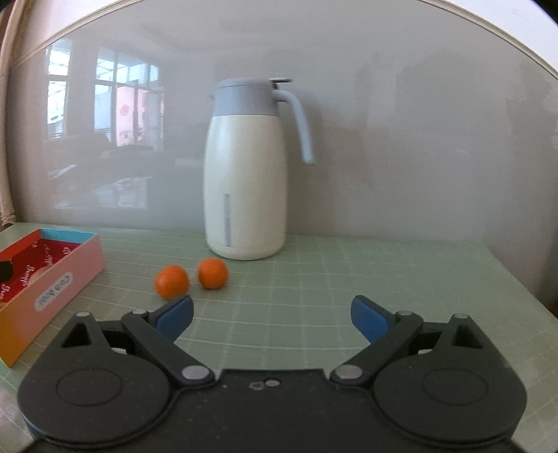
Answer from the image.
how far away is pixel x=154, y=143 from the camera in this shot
Close to 0.466 meters.
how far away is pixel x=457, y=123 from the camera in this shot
Close to 0.396 meters.
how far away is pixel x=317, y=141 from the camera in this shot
Close to 0.443 meters.
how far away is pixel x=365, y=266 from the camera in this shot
Close to 0.380 meters.
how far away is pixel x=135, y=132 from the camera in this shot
Close to 0.459 meters.
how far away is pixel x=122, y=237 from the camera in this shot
Close to 0.464 meters.
